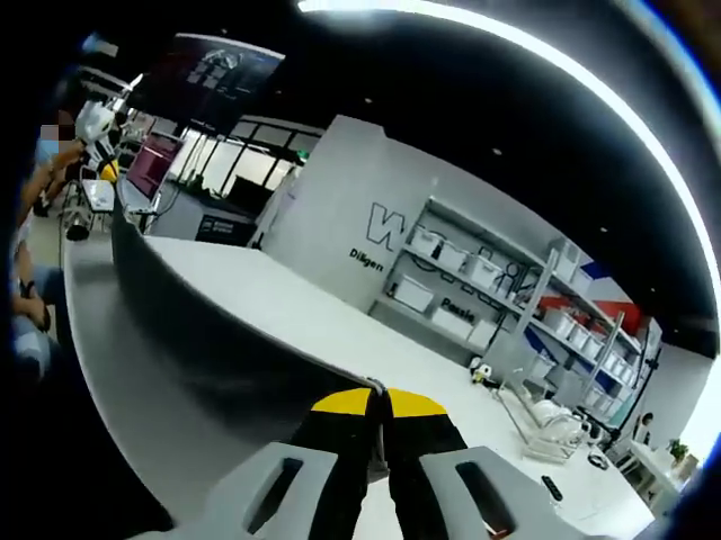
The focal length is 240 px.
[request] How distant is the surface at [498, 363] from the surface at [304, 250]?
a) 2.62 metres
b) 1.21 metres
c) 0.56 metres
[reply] a)
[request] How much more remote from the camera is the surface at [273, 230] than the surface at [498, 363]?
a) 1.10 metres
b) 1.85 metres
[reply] a)
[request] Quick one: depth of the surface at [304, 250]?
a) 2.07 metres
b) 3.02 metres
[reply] b)
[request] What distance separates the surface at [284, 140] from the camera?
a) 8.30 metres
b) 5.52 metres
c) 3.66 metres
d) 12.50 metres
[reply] c)
